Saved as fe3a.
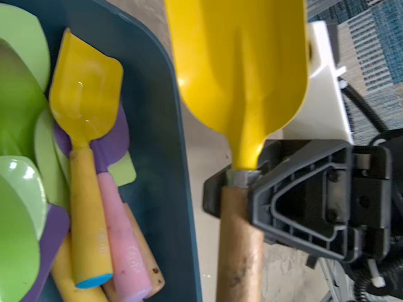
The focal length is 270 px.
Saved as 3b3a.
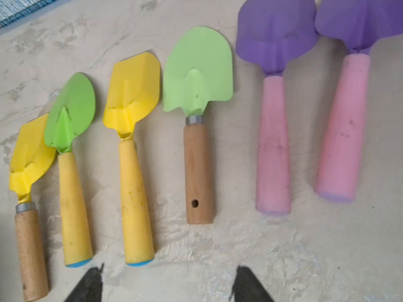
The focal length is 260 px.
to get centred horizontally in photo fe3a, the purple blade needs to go right.
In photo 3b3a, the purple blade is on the right.
